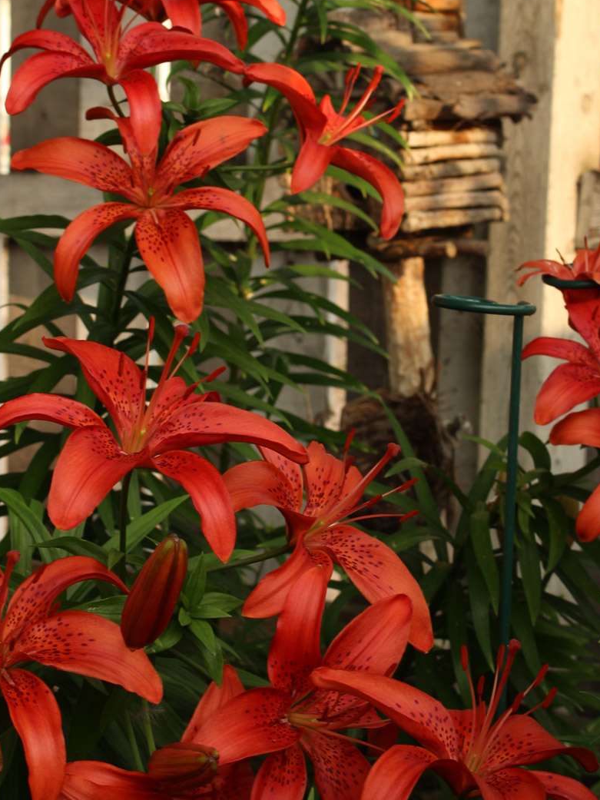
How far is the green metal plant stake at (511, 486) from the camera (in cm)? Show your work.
Opposite edges: (437, 296), (506, 645)
Physical span ≈ 22.6 cm
Apparent span = sqrt((506 - 437)^2 + (645 - 296)^2) = 356 px
Focal length ≈ 1140 px
Depth = focal length * physical span / apparent span = 1140 * 22.6 / 356 = 72.4 cm
